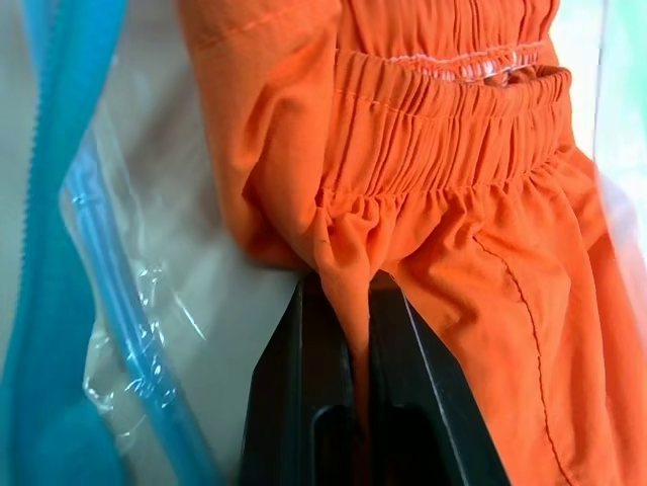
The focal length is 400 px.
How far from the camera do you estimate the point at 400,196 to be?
0.10 m

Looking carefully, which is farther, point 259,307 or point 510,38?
point 510,38

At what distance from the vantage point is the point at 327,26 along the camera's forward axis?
7.4cm

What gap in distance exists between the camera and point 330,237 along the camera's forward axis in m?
0.08

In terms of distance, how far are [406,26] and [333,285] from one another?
6.7cm

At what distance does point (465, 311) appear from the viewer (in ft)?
0.31

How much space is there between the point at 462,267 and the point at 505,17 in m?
0.08

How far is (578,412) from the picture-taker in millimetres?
110

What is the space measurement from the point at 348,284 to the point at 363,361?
0.01 m

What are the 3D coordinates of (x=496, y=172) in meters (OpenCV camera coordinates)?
(0.051, -0.020, 0.113)

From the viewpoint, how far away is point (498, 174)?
0.372 ft

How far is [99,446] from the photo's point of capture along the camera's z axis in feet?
0.25

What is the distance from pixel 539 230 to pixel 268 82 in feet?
0.31

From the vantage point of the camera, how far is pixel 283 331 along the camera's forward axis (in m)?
0.06

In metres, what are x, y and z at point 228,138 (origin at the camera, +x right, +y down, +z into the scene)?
(-0.015, -0.018, 0.069)

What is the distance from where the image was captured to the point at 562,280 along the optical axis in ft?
0.37

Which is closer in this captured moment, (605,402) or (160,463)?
(160,463)

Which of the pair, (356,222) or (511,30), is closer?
(356,222)

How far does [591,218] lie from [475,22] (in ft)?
0.26

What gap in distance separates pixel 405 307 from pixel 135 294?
0.06 metres

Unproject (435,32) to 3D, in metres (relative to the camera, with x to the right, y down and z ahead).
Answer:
(0.030, -0.053, 0.100)
